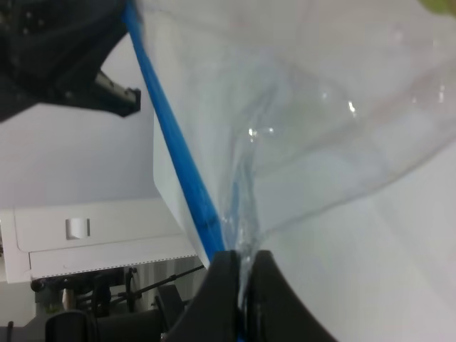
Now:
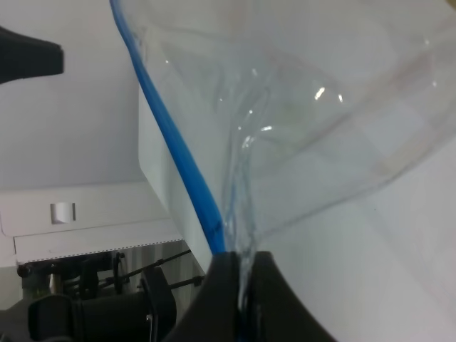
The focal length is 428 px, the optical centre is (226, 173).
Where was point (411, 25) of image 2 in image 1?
[423, 46]
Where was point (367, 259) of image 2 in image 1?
[383, 278]
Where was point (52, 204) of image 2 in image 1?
[67, 220]
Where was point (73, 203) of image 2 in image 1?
[88, 219]
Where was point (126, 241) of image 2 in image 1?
[139, 256]
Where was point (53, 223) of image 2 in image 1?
[67, 238]
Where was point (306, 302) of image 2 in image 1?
[322, 321]
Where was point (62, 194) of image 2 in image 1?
[76, 209]
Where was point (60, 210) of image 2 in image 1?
[75, 226]
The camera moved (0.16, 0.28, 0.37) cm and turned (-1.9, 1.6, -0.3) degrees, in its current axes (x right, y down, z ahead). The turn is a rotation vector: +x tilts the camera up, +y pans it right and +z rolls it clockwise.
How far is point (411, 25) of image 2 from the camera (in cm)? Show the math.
Match in image 1: (423, 46)
Lens distortion: small
Corrected for the turn = (423, 46) rotated by (1.9, -1.6, 0.3) degrees = (411, 33)
Parallax in y = 33 − 25 = 8 px, too small to triangulate
Estimated depth ≈ 23.3 cm
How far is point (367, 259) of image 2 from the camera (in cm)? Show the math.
Match in image 1: (383, 278)
Lens distortion: small
Corrected for the turn = (383, 278) rotated by (1.9, -1.6, 0.3) degrees = (368, 263)
Parallax in y = 263 − 259 = 4 px, too small to triangulate
Estimated depth ≈ 27.9 cm
